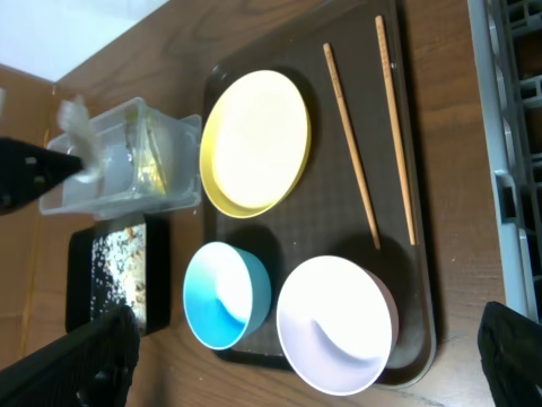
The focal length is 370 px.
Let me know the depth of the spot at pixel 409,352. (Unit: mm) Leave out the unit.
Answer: 317
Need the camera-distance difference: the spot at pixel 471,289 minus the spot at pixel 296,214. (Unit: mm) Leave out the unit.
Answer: -129
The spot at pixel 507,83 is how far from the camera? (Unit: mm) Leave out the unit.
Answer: 225
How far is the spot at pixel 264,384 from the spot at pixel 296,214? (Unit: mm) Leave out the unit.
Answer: 201
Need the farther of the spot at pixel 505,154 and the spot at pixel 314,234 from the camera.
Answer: spot at pixel 314,234
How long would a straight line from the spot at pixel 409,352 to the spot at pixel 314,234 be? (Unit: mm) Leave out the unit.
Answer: 149
